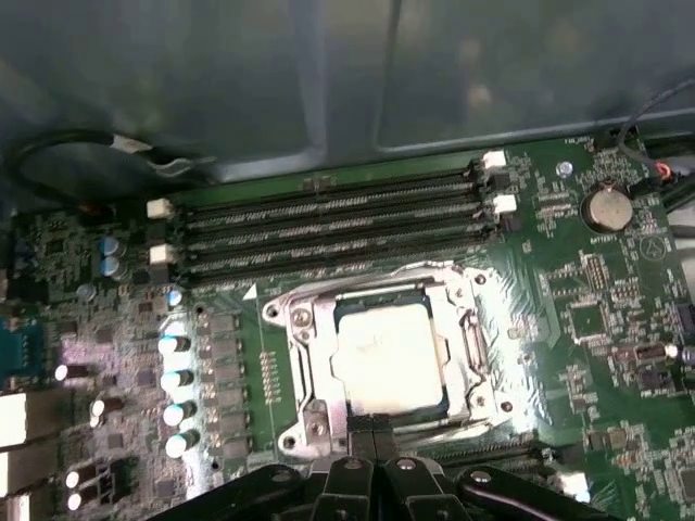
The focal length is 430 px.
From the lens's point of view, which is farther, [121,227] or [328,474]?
[121,227]

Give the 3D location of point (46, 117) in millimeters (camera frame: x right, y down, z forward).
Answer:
(-97, -48, 139)

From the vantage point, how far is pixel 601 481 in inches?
7.11

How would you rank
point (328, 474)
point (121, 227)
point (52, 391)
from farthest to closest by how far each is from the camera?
point (121, 227) → point (52, 391) → point (328, 474)

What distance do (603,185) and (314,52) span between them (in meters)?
0.148

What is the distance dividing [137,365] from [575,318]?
0.195 metres

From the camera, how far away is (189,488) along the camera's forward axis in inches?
6.99

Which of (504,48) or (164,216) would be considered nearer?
(504,48)

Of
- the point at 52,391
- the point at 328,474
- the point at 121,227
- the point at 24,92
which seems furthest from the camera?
the point at 121,227

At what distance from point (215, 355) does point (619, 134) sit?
0.204 meters

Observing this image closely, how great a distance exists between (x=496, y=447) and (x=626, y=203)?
126mm

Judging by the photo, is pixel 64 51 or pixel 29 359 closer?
pixel 64 51

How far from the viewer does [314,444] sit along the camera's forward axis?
7.05 inches

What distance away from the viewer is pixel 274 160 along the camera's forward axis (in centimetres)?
19.5

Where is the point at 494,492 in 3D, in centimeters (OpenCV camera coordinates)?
(3.4, 5.3, 9.9)

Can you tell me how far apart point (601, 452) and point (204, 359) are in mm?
175

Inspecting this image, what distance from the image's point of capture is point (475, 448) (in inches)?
7.11

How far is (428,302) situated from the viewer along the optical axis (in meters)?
0.188

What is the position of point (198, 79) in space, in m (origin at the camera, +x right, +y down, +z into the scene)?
(-0.046, -0.058, 0.133)

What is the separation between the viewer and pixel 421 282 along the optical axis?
0.190 meters

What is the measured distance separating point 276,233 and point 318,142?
0.045m

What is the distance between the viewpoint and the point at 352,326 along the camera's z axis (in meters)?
0.183

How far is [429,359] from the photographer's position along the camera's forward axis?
0.593 ft
